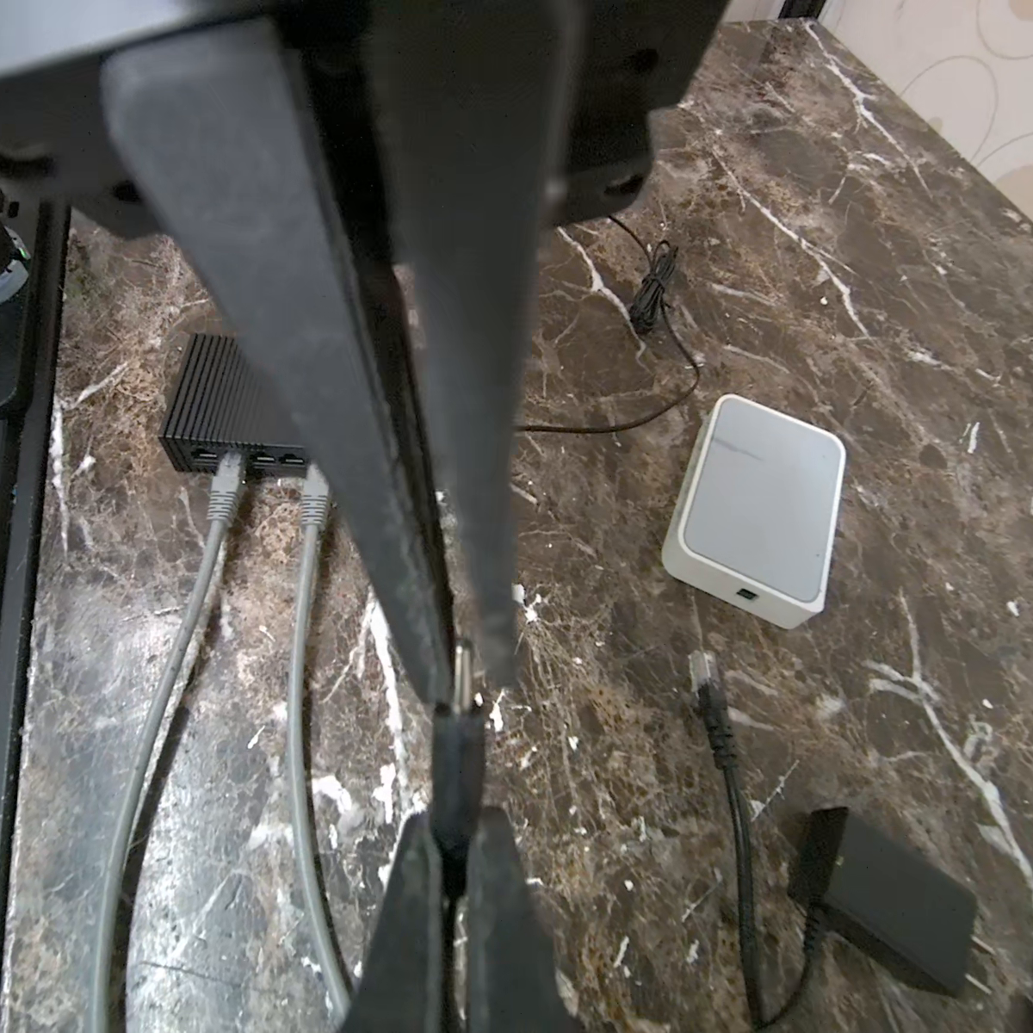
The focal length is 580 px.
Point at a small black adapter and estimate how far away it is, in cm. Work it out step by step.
Pixel: (883, 898)
Edge pixels: (855, 945), (919, 856)
Apparent span = √((919 - 855)² + (945 - 856)²) = 110 px
Real span ≈ 3.9 cm
Depth = focal length · real span / apparent span = 580 · 3.9 / 110 = 20.6 cm
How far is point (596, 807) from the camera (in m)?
0.237
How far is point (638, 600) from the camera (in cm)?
28.1
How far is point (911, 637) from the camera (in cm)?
28.1
